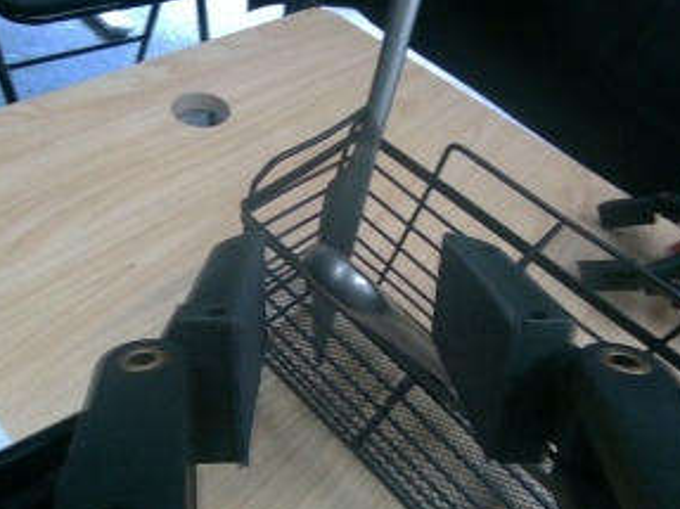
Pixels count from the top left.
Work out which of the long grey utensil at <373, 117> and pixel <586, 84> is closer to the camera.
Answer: The long grey utensil at <373, 117>.
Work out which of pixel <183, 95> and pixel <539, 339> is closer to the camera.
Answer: Pixel <539, 339>.
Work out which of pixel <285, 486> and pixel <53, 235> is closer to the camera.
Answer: Pixel <285, 486>.
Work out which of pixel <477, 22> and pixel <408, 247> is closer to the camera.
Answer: Pixel <408, 247>.
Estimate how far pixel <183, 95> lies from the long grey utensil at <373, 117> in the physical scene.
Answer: Roughly 26.7 cm.
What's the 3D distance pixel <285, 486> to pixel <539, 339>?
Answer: Roughly 21.8 cm.
